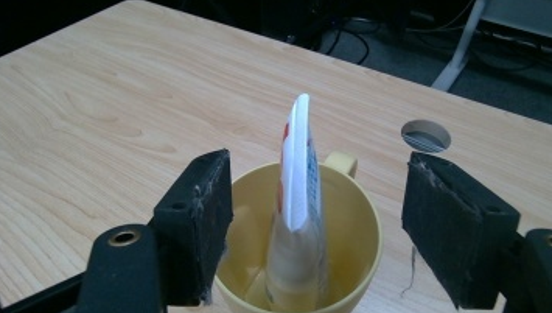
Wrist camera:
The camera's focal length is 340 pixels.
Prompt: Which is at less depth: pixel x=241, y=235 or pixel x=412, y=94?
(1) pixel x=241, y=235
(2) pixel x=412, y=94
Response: (1) pixel x=241, y=235

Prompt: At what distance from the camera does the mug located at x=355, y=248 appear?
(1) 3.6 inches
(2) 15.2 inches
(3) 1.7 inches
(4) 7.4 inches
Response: (4) 7.4 inches

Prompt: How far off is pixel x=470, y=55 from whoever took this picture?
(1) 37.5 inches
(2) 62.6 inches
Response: (2) 62.6 inches

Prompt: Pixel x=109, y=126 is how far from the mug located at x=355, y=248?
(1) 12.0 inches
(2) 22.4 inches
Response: (1) 12.0 inches

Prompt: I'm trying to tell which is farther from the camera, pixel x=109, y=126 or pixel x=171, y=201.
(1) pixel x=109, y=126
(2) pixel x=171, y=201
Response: (1) pixel x=109, y=126

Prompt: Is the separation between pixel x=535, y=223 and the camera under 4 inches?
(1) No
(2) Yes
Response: (1) No

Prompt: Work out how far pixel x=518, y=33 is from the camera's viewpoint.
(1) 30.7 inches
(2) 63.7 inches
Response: (2) 63.7 inches

